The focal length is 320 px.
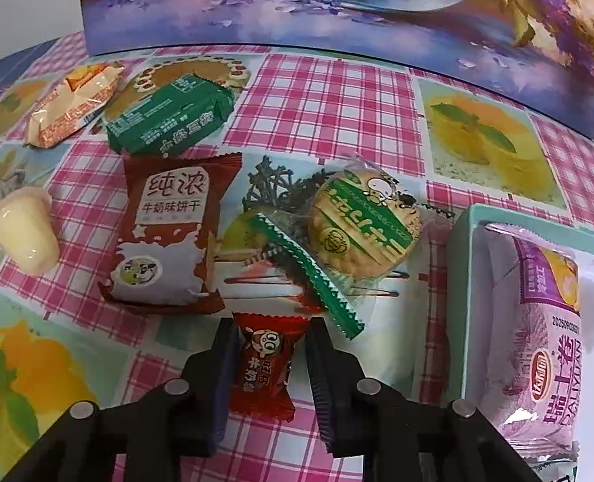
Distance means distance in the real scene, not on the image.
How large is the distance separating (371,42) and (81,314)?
0.291 meters

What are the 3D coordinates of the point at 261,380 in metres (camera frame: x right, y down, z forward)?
(-0.012, 0.051, 0.108)

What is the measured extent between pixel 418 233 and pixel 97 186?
184 mm

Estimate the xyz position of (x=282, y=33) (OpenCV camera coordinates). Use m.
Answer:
(-0.009, -0.186, 0.241)

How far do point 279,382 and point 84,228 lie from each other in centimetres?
13.8

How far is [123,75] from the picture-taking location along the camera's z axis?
236 mm

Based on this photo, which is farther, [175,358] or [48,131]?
[48,131]

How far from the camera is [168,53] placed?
0.834 feet

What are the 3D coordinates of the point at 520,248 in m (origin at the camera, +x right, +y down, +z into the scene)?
(0.099, 0.003, 0.114)

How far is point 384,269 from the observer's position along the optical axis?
0.125 meters

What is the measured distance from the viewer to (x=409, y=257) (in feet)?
0.484

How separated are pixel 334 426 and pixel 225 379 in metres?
0.037

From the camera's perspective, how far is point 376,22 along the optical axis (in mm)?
218

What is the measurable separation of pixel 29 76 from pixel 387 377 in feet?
1.686

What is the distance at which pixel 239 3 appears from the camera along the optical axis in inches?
8.80

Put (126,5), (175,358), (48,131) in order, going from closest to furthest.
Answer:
(175,358) < (48,131) < (126,5)

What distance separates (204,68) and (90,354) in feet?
0.756

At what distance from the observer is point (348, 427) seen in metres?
0.069

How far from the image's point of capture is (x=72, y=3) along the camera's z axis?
0.294 meters

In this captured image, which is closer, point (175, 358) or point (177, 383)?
point (177, 383)

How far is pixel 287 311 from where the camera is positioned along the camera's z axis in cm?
13.4

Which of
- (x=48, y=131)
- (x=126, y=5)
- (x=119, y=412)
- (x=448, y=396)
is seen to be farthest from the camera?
(x=126, y=5)

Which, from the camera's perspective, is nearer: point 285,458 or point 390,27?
point 285,458
